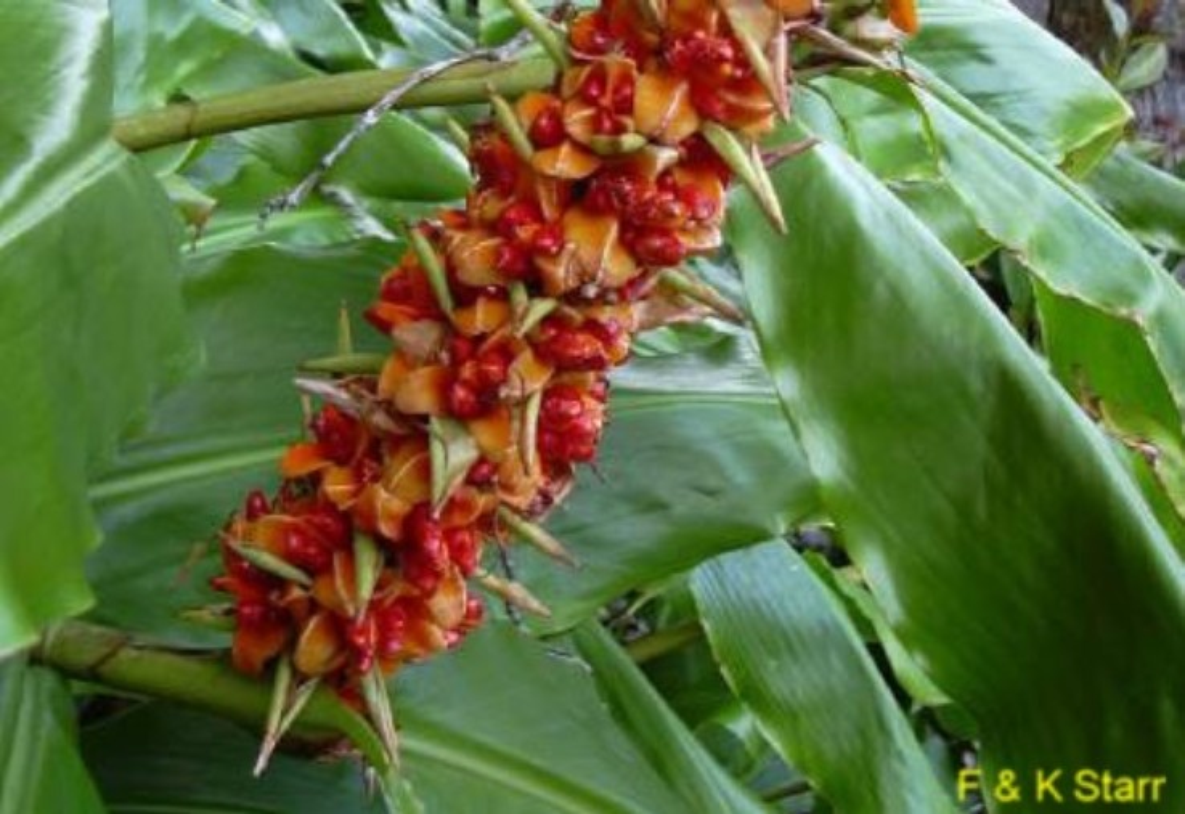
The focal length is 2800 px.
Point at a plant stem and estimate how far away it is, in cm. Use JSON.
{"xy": [325, 100], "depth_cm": 64.4}
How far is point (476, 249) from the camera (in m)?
0.619
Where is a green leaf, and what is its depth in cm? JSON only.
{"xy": [244, 418], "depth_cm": 83.3}
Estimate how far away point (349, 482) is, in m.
0.647
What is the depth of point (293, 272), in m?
0.848
